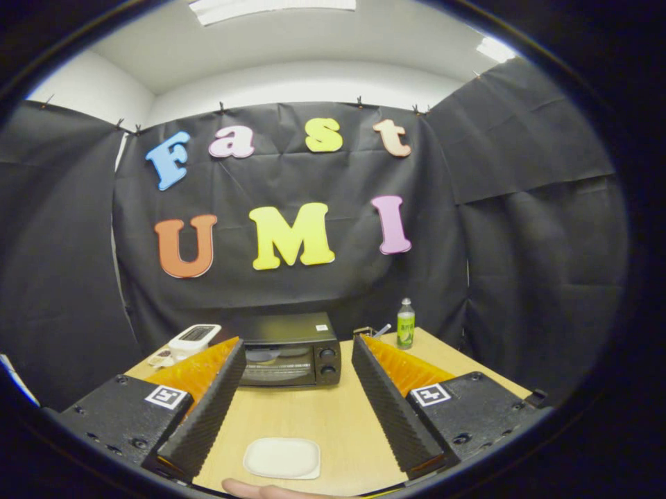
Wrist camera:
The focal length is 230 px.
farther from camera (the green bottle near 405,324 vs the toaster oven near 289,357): The green bottle.
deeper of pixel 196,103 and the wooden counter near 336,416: Pixel 196,103.
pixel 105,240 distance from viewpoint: 26.1 inches.
